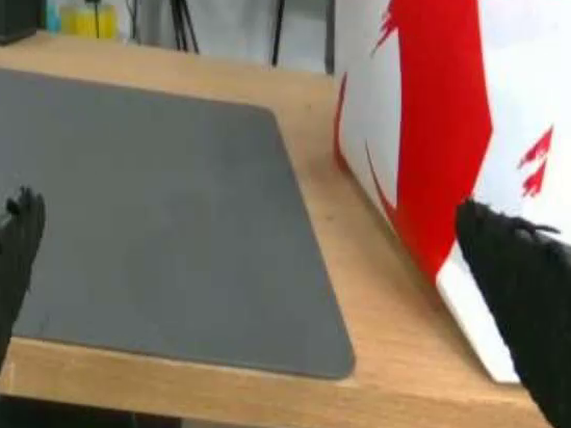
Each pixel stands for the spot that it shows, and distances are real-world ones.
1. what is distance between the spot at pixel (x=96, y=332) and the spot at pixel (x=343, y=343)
12 centimeters
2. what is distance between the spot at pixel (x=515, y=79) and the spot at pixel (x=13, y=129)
38 centimeters
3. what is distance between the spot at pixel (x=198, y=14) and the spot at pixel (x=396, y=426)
291 centimeters
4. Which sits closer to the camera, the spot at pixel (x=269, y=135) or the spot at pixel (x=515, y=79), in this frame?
The spot at pixel (x=515, y=79)
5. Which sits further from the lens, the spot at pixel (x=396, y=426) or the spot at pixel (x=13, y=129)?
The spot at pixel (x=13, y=129)
